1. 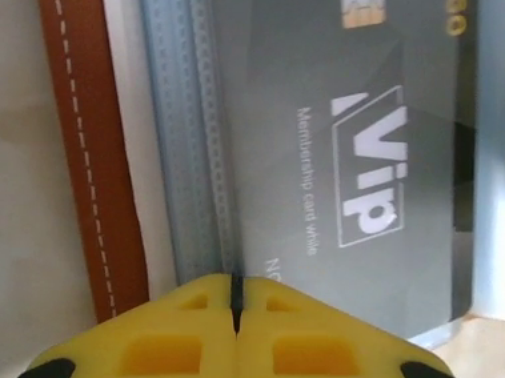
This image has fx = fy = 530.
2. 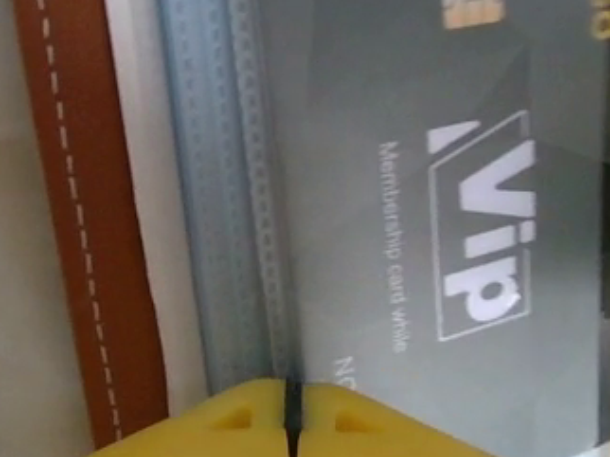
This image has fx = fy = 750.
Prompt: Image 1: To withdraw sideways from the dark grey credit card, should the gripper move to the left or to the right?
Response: Left

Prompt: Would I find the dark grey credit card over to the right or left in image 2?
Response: Right

